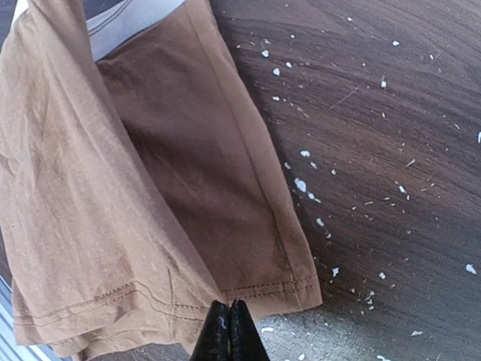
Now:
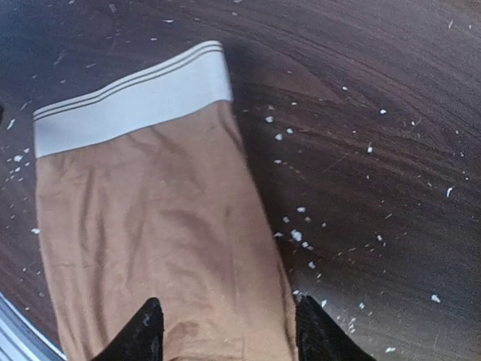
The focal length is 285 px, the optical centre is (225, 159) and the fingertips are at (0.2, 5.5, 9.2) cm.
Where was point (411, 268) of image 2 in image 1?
[441, 229]
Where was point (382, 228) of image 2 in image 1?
[404, 177]
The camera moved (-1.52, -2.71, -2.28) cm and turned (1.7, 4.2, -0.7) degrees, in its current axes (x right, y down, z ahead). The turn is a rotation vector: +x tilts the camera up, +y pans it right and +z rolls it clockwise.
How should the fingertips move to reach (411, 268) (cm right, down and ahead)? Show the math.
Match in image 1: (441, 229)
Lens distortion: too large to triangulate
Depth ≈ 13.8 cm
Right of the camera ≈ 11.3 cm
Down from the camera ≈ 6.6 cm
Offset = (right, down, depth) − fingertips = (11.3, 6.6, 13.8) − (0.2, 5.5, 9.2) = (11.1, 1.1, 4.6) cm
Between the fingers? no
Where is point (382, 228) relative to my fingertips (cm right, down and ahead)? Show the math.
Match in image 1: (404, 177)
Lens distortion: too large to triangulate
Depth ≈ 14.5 cm
Right of the camera ≈ 9.1 cm
Down from the camera ≈ 4.0 cm
Offset = (right, down, depth) − fingertips = (9.1, 4.0, 14.5) − (0.2, 5.5, 9.2) = (8.9, -1.5, 5.3) cm
Between the fingers? no
